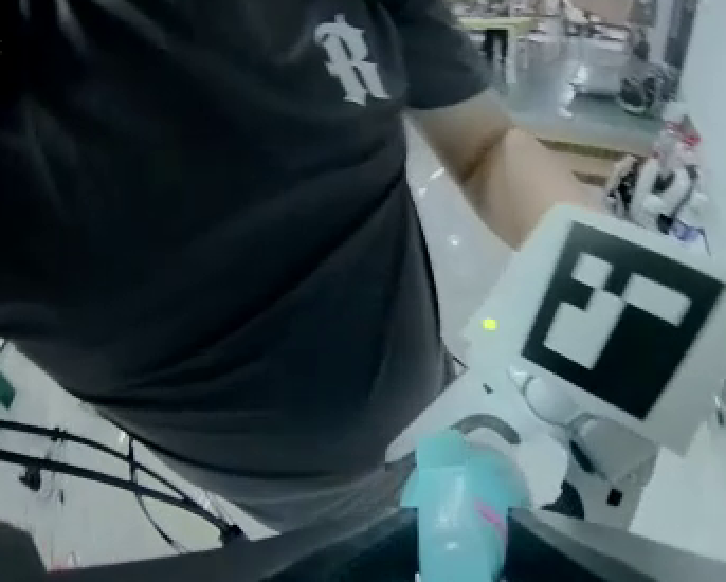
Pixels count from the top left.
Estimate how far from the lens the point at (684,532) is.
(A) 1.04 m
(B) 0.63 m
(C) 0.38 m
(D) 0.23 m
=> D
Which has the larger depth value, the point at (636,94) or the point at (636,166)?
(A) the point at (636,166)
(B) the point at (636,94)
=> B
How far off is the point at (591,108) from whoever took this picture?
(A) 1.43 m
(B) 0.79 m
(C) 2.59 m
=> C
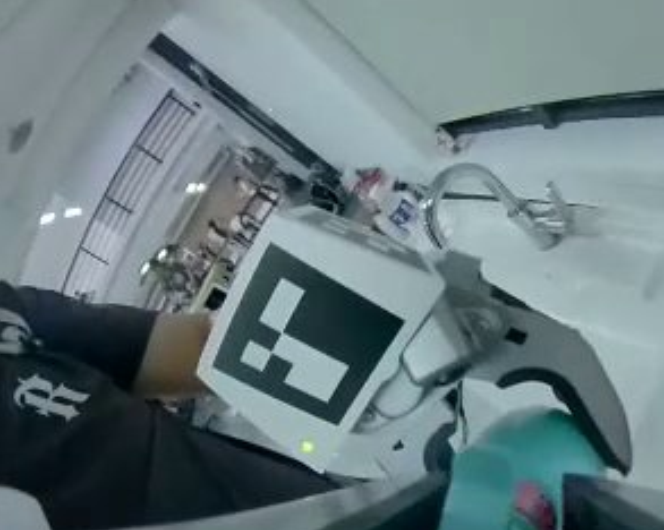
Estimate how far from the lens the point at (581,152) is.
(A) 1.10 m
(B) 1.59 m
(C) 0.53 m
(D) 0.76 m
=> A
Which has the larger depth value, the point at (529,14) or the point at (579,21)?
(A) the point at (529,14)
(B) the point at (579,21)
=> A
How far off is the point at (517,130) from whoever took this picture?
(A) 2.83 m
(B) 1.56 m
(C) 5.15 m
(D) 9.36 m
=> B
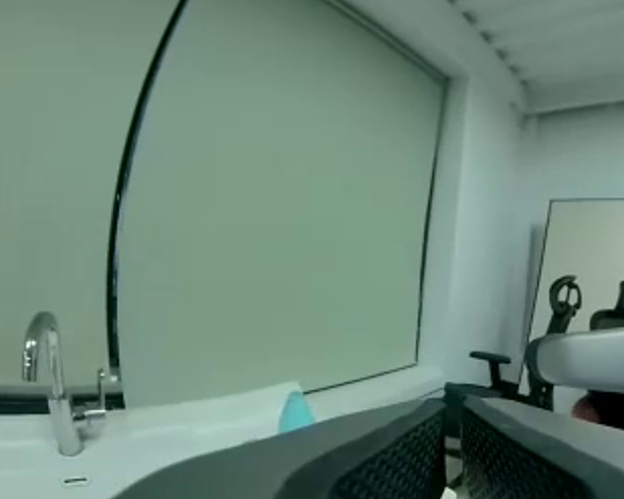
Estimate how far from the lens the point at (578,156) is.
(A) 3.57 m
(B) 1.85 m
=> B
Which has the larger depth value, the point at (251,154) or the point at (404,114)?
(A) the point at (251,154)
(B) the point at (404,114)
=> B
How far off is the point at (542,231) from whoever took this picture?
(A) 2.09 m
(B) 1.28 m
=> A
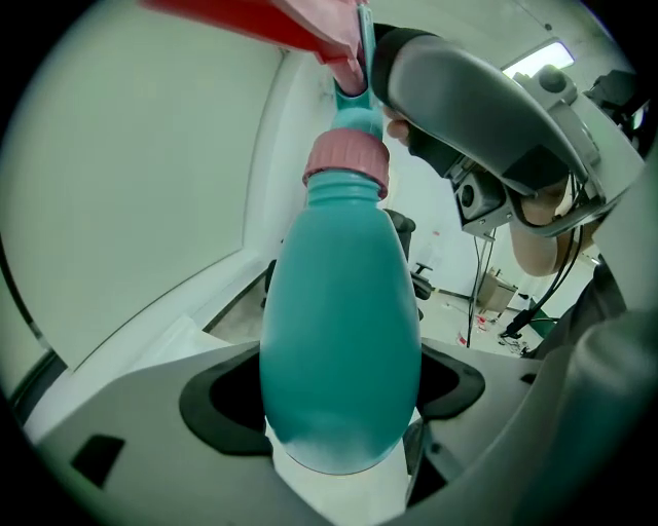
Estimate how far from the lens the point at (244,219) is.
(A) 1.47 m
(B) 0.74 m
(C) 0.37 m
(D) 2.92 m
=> A
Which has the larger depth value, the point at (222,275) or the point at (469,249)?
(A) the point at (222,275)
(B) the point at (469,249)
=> B
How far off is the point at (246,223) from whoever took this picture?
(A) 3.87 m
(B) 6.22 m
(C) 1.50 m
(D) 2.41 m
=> C
